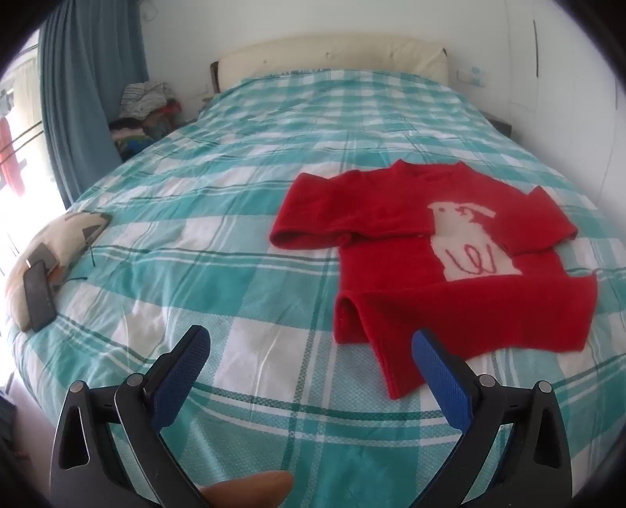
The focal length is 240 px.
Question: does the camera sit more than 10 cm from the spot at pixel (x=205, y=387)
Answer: Yep.

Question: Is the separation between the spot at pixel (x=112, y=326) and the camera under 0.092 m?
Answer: Nope.

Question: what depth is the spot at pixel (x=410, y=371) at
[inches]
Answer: The spot at pixel (x=410, y=371) sits about 6.2 in away.

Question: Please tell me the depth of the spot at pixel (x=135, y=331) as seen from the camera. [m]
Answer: The depth is 0.223 m.

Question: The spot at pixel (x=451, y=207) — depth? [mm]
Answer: Looks like 320 mm.

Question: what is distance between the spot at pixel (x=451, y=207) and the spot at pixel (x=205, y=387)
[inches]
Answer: Approximately 15.3 in.

